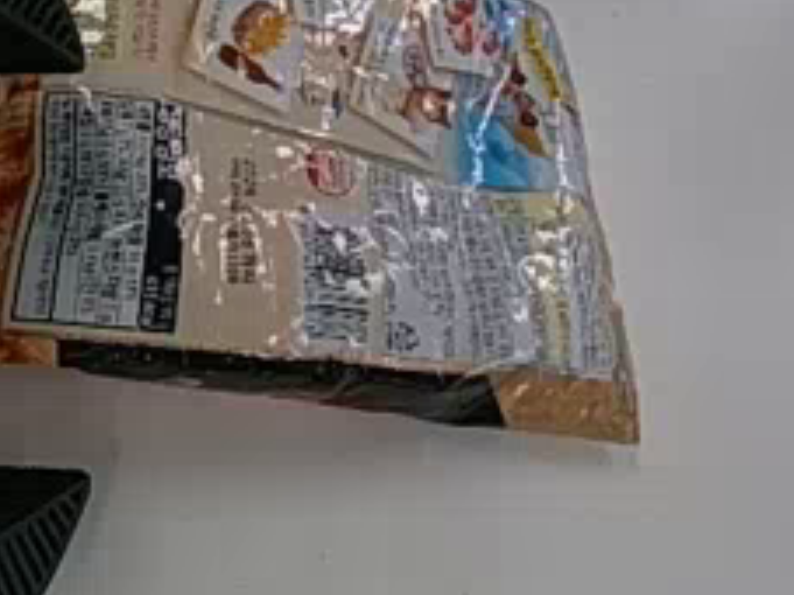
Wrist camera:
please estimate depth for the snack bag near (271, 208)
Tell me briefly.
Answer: In camera coordinates, the snack bag near (271, 208) has a depth of 19.4 cm.
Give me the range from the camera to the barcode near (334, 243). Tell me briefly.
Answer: The depth of the barcode near (334, 243) is 20.1 cm.
